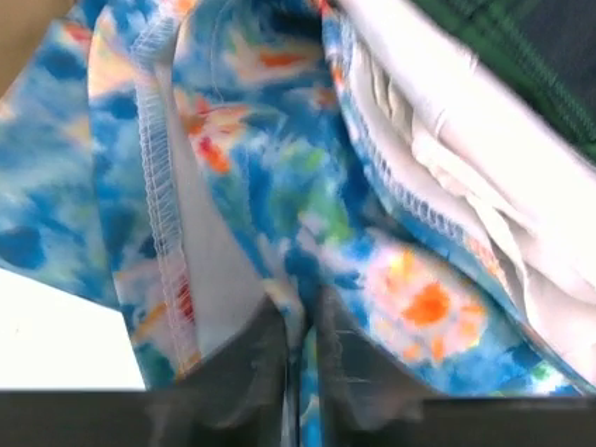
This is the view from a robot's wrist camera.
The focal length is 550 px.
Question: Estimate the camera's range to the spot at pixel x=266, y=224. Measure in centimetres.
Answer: Approx. 14.5cm

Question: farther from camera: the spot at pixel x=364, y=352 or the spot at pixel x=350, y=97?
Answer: The spot at pixel x=350, y=97

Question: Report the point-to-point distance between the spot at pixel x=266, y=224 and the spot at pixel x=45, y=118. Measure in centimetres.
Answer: Approx. 6.3cm

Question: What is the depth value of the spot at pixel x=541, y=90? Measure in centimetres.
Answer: Approx. 15.5cm

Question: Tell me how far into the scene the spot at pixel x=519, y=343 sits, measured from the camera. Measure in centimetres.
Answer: Approx. 14.7cm

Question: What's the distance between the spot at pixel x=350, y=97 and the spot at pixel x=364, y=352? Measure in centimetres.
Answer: Approx. 7.7cm

